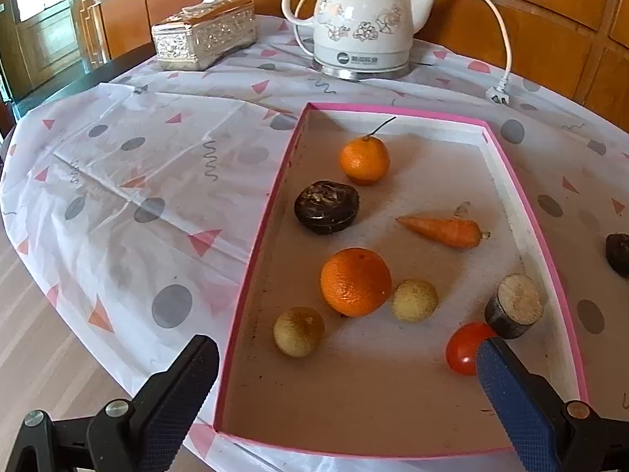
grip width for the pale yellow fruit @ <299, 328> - 1.0 in
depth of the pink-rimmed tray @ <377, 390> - 6.5 in
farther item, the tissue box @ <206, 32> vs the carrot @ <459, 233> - the tissue box
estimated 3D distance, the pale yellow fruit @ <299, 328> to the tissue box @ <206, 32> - 20.5 in
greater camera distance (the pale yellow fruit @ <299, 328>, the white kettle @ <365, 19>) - the white kettle
